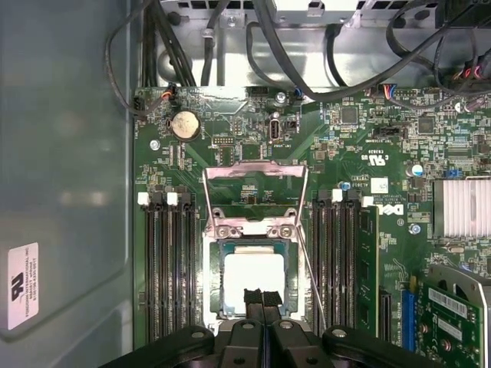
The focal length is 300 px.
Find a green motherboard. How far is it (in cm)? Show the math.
Pixel: (372, 156)
Opposite edges: (133, 216), (433, 219)
Span in the image = √((433 - 133)² + (219 - 216)²) = 300 px
Real span ≈ 22.7 cm
Distance = focal length × real span / span in the image = 300 × 22.7 / 300 = 22.7 cm
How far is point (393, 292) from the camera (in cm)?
22.9
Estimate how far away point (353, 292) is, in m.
0.226
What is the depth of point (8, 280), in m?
0.112
